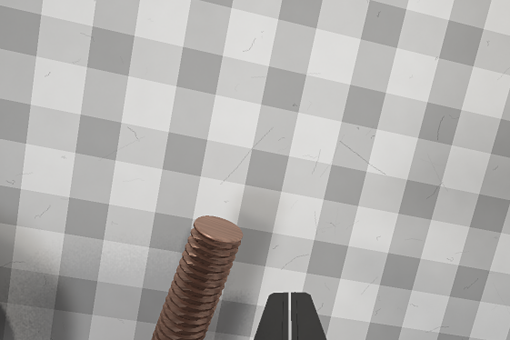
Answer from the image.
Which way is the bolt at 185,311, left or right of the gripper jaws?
left
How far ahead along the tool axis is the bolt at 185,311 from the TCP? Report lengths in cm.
2.2 centimetres
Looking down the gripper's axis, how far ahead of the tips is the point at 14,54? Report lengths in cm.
5.7 centimetres
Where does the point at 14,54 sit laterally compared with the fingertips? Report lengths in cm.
left: 11.2 centimetres
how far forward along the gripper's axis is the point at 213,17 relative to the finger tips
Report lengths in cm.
6.4 centimetres
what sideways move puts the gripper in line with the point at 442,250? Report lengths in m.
right: 0.075 metres
